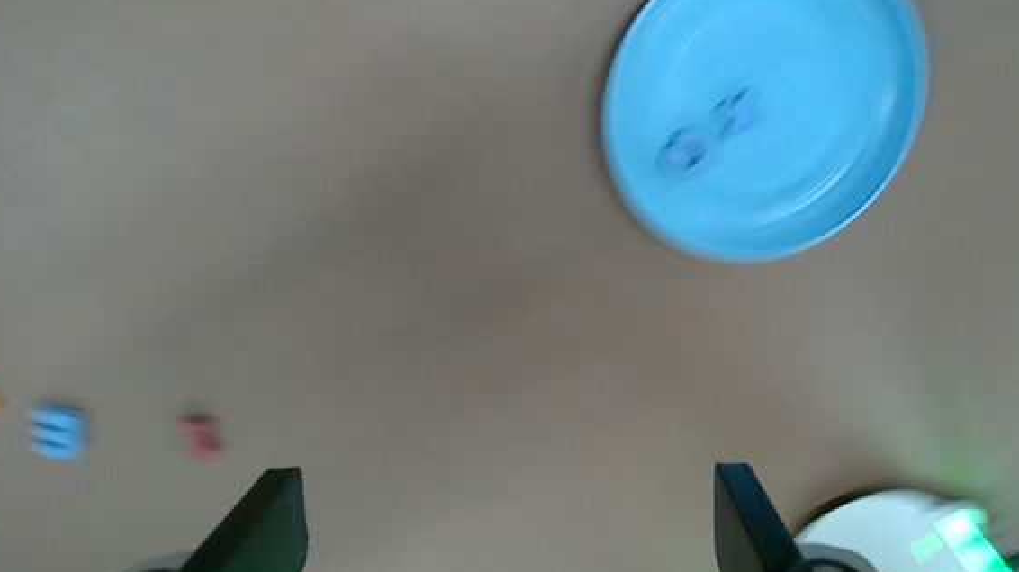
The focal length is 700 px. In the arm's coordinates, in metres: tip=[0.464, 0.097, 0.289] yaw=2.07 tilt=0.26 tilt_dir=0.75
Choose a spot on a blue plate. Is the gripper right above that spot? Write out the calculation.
Blue plate: pixel (877, 6)
Where the gripper would land: (500, 153)
Offset right in the image ≈ 0.225 m
Offset up in the image ≈ 0.086 m
Image right, in the arm's axes = (cos(yaw), sin(yaw)) = (cos(2.07), sin(2.07)) = (-0.479, 0.878)
Image up, in the arm's axes = (-sin(yaw), cos(yaw)) = (-0.878, -0.479)
Move = offset right × image right + offset up × image up = 0.225 × (-0.479, 0.878) + 0.086 × (-0.878, -0.479) = (-0.183, 0.156) m
New position = tip + move = (0.464, 0.097) + (-0.183, 0.156) = (0.281, 0.253) m
Length of the move = √((-0.183)² + 0.156²) = 0.240 m
Lined up (within 0.02 m)? 0.240 ≥ 0.02, so no
